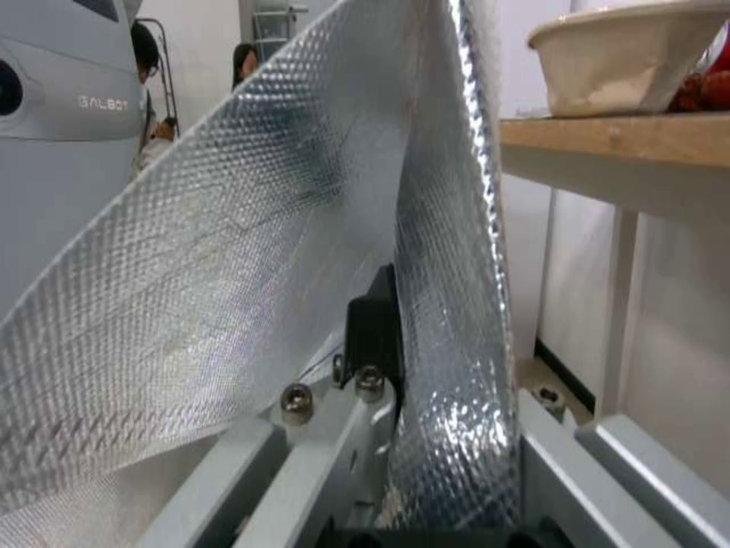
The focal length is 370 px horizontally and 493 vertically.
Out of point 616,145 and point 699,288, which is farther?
point 699,288

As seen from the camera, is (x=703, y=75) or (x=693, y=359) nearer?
(x=703, y=75)

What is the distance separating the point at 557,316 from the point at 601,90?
121.2cm

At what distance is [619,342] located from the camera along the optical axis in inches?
40.11

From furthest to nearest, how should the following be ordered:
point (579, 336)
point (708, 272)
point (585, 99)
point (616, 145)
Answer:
point (579, 336) > point (708, 272) > point (585, 99) > point (616, 145)

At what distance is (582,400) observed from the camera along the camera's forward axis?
127.0 cm

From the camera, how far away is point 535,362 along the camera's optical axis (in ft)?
4.874

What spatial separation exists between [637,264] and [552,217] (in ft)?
1.352

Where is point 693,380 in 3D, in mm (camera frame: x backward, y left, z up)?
(-881, -783, -186)

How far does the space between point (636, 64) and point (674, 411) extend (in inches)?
36.63

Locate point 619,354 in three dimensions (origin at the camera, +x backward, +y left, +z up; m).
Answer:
(-1.027, -0.706, -0.162)

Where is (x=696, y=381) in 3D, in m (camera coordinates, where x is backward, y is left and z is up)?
(-0.872, -0.782, -0.186)

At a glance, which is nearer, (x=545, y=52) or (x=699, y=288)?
(x=545, y=52)

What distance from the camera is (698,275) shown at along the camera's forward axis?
33.74 inches

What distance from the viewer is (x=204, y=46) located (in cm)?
328.3

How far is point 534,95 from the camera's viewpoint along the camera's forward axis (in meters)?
1.277

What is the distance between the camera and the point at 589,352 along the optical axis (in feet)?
4.048

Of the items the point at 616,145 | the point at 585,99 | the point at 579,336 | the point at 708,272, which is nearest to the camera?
the point at 616,145

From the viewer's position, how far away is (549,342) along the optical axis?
145.4 cm

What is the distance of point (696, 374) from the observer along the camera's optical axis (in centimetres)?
87.1

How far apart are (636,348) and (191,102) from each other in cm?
359.6

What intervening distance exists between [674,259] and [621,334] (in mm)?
191

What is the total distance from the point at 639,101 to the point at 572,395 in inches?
46.64
